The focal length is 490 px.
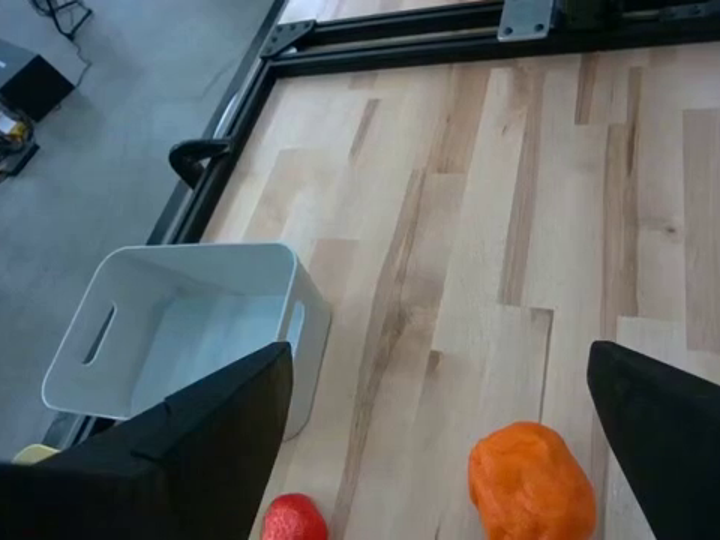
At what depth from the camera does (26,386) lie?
183.0cm

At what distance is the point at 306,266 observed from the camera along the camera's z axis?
1.494 ft

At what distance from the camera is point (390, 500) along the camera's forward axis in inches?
12.96

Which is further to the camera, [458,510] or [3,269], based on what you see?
[3,269]

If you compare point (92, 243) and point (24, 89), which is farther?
point (24, 89)

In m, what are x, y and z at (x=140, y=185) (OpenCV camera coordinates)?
(-0.945, -0.367, 2.182)

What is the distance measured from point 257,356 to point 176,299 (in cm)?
41.9

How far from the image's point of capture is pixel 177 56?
2621mm

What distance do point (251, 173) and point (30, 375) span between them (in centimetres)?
175.5

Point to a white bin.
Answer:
(185,338)

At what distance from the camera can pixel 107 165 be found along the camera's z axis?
2.347 metres

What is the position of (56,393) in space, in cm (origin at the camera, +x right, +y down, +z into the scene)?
(-23.3, 9.6, 39.1)

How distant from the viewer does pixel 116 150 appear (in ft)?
7.804

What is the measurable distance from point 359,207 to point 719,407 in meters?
0.410

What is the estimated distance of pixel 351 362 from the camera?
0.391m

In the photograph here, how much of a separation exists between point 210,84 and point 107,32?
3.896 feet

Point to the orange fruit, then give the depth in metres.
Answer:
[530, 480], 0.248 metres

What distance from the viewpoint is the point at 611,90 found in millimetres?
427

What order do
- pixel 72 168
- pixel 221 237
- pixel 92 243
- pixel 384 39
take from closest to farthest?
pixel 221 237 → pixel 384 39 → pixel 92 243 → pixel 72 168
